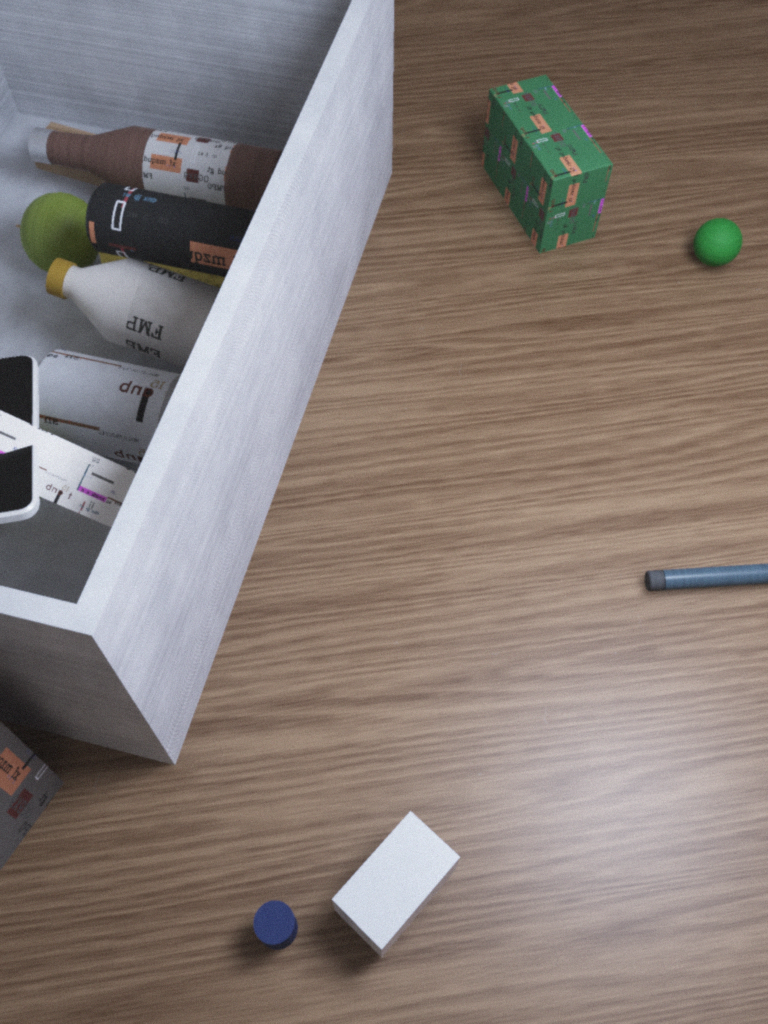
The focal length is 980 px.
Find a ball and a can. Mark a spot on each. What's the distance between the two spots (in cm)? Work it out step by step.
Ball: at (717, 242), depth ≈ 85.7 cm
Can: at (165, 228), depth ≈ 73.0 cm
Gap across the image ≈ 45.7 cm
Depth gap = 85.7 - 73.0 = 12.7 cm
Total distance = √(gap across the image² + depth gap²) = √(45.7² + 12.7²) = 47.4 cm
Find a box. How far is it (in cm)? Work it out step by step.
Pixel: (544, 163)
Edge pixels: (496, 87), (593, 236)
Size in the image = √((593 - 496)² + (236 - 87)²) = 178 px
Physical size ≈ 16.0 cm
Depth = focal length × physical size / size in the image = 980 × 16.0 / 178 = 88.1 cm
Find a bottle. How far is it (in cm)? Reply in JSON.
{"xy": [164, 162], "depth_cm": 84.2}
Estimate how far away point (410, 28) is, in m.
1.068
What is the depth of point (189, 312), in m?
0.749
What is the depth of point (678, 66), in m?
1.036
